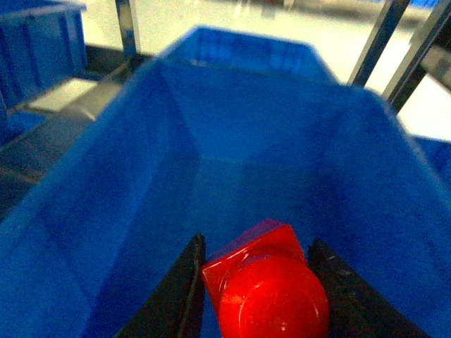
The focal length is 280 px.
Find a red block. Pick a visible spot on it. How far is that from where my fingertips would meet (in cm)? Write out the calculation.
Where the fingertips would meet: pixel (254, 240), depth ≈ 10.1 cm
Red block: pixel (264, 289), depth ≈ 7.0 cm
Ahead = object depth − fingertip depth = 7.0 − 10.1 = -3.1 cm
Right of the fingertips ≈ 0.0 cm
Down from the fingertips ≈ 0.5 cm
Total distance = √(ahead² + right² + down²) = √((-3.1)² + 0.0² + 0.5²) = 3.1 cm
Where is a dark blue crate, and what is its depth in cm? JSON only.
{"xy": [232, 162], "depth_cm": 49.7}
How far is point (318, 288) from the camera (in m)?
0.075
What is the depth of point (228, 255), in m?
0.084
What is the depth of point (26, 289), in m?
0.179
